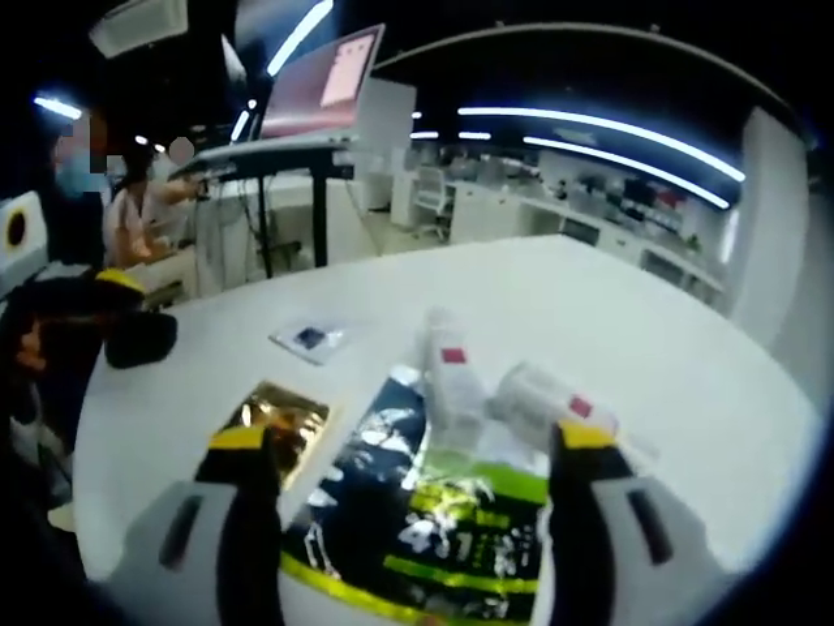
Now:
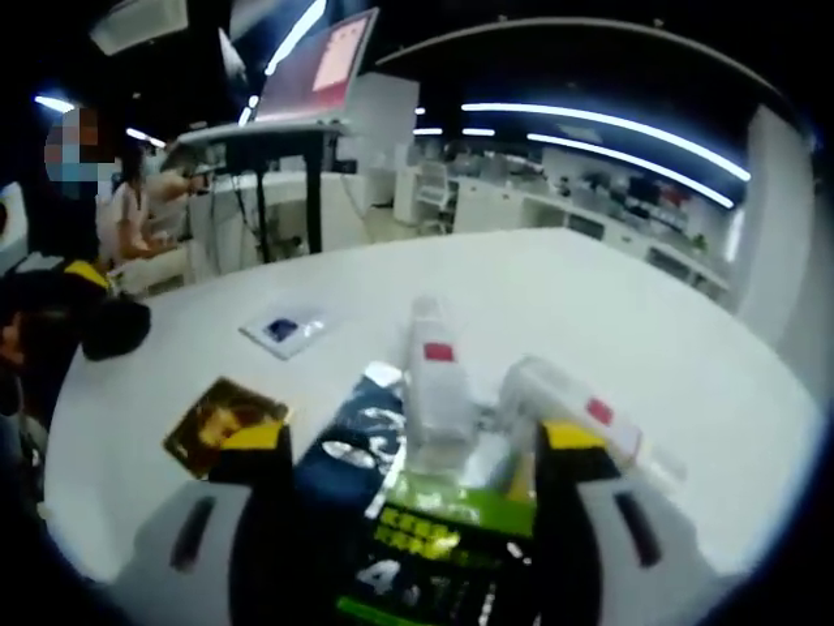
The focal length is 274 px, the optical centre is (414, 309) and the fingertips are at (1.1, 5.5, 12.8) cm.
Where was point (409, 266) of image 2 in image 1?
[418, 278]
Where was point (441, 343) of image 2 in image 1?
[455, 348]
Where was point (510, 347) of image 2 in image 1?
[509, 351]
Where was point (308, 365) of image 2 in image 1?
[340, 369]
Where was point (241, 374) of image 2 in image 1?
[281, 378]
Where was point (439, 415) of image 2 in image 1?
[457, 406]
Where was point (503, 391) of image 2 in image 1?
[500, 392]
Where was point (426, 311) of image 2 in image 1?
[440, 320]
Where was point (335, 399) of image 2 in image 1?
[367, 398]
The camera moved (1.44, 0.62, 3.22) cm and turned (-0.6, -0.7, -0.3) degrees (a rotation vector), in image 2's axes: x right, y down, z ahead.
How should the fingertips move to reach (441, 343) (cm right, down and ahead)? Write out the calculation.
Match in image 1: (455, 348)
Lens distortion: small
Without the rotation = (455, 348) rotated by (0.6, 0.7, 0.3) degrees = (458, 345)
Parallax in x = 458 - 441 = 17 px
Pixels from centre = 458 - 414 = 44 px
Depth = (focal length × move right - pixels from centre × move ahead) / parallax = (274 × 1.44 - 44 × 3.22) / 17 = (394.56 - 141.68) / 17 = 252.88 / 17 = 14.9 cm
Right of the camera = (x - centre x) × depth / focal length = (441 - 414) × 14.9 / 274 = 1.5 cm
Down from the camera = (y - centre y) × depth / focal length = (343 - 309) × 14.9 / 274 = 1.8 cm
Offset = (right, down, depth) - fingertips = (1.5, 1.8, 14.9) - (1.1, 5.5, 12.8) = (0.4, -3.7, 2.1) cm
Is that point where the fingertips would close? no
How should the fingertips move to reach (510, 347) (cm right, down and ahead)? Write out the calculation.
Match in image 1: (509, 351)
Lens distortion: small
Without the rotation = (509, 351) rotated by (0.6, 0.7, 0.3) degrees = (512, 349)
Parallax in x = 512 - 510 = 2 px, too small to triangulate
Depth ≈ 19.9 cm
Right of the camera ≈ 7.3 cm
Down from the camera ≈ 2.9 cm
Offset = (right, down, depth) - fingertips = (7.3, 2.9, 19.9) - (1.1, 5.5, 12.8) = (6.2, -2.6, 7.1) cm
Is that point where the fingertips would close? no
